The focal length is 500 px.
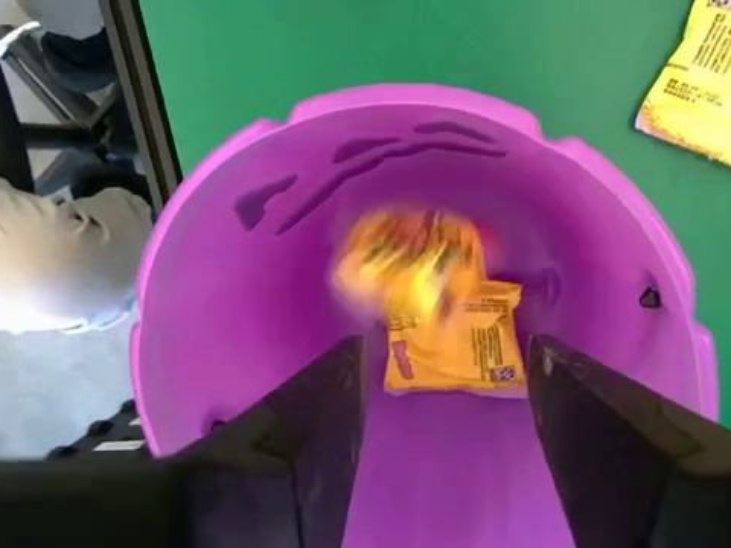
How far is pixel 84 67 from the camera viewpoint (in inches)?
39.17

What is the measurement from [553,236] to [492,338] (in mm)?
61

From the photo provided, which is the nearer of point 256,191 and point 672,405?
point 672,405

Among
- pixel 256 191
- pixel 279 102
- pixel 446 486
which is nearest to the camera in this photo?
pixel 256 191

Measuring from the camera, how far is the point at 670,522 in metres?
0.06

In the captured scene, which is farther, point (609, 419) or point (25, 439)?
point (25, 439)

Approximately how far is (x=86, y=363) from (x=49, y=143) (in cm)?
77.3

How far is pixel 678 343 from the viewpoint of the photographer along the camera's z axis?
12.4 centimetres

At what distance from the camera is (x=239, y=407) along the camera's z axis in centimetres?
20.2

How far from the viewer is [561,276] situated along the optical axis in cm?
23.9

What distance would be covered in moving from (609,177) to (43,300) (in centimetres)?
65.2

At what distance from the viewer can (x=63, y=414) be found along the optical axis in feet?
5.37

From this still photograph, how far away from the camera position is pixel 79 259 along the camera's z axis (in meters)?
0.62

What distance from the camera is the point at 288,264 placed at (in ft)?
0.75

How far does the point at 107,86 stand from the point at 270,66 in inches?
37.72

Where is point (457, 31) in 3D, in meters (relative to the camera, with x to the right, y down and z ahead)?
(0.045, -0.117, 0.235)

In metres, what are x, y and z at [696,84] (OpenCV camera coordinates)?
(0.147, -0.084, 0.206)

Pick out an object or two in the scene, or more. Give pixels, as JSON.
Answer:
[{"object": "blurred yellow candy packet", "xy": [401, 261]}]
